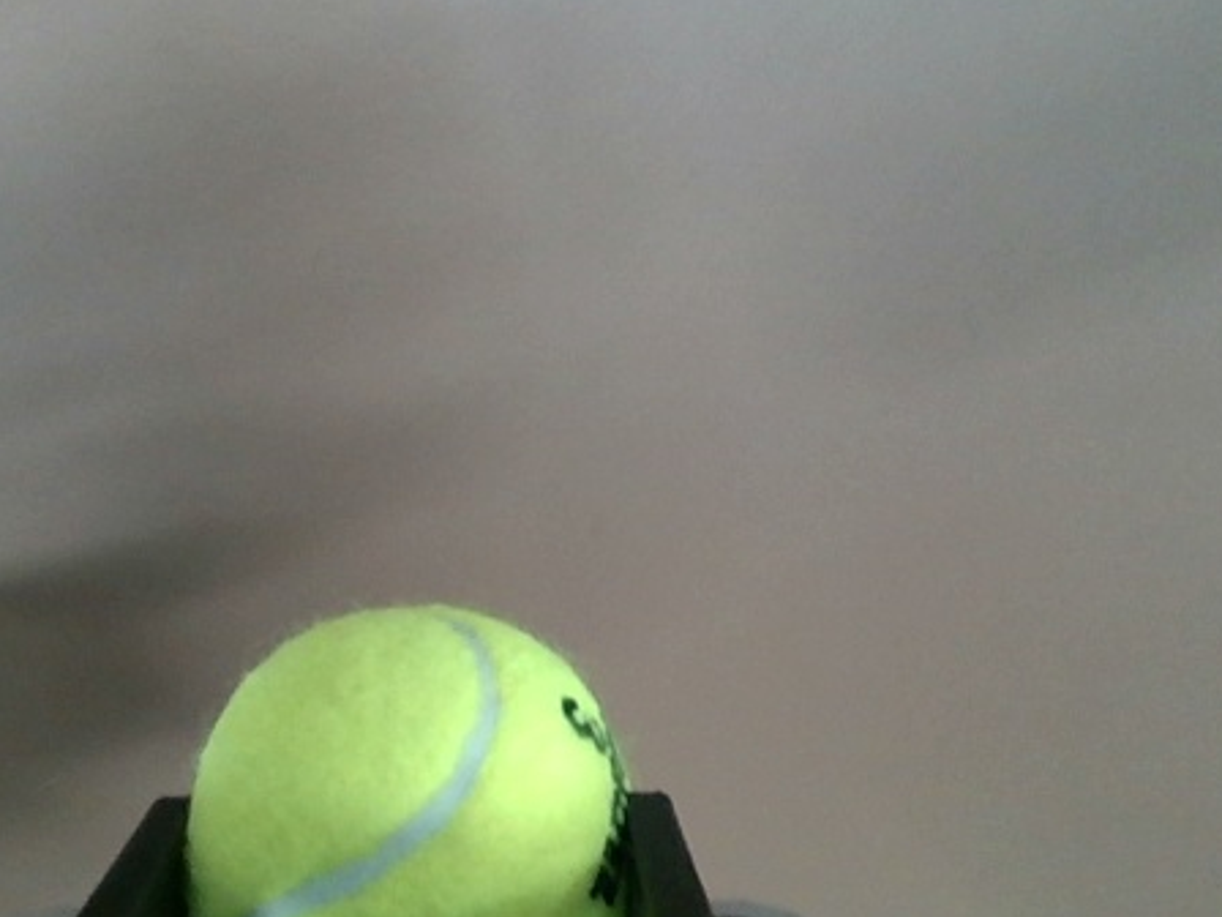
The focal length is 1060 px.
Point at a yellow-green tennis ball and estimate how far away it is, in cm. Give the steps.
Location: (410, 790)
Edge pixels: (189, 854), (623, 854)
Apparent size = 623 - 189 = 434 px
Real size ~ 5.5 cm
Distance from the camera = focal length * real size / apparent size = 1060 * 5.5 / 434 = 13.4 cm
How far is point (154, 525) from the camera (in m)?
0.368
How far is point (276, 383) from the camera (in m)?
0.347
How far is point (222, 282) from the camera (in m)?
0.332
